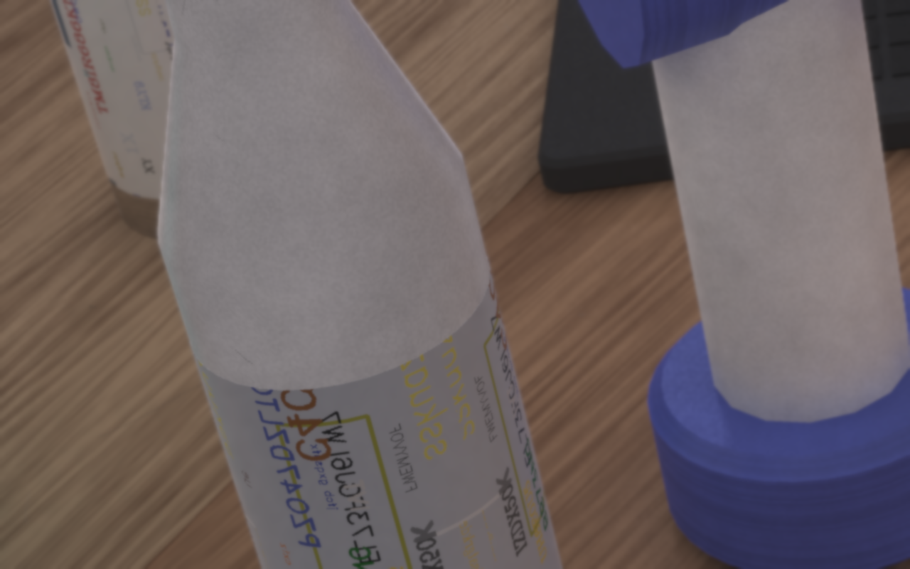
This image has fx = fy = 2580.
Could you estimate how far the spot at pixel (884, 102) is from the camera?
a: 72.7cm
b: 168.5cm
c: 256.6cm
d: 110.7cm
a
In this picture, how far from the camera is the spot at pixel (718, 399)?
a: 58.4cm
b: 93.9cm
a
In this picture, how far from the camera is the spot at pixel (282, 498)?
a: 90.4cm
b: 49.4cm
b
At what distance from the camera does the spot at pixel (791, 331) appear?
a: 55.7cm
b: 35.4cm
a
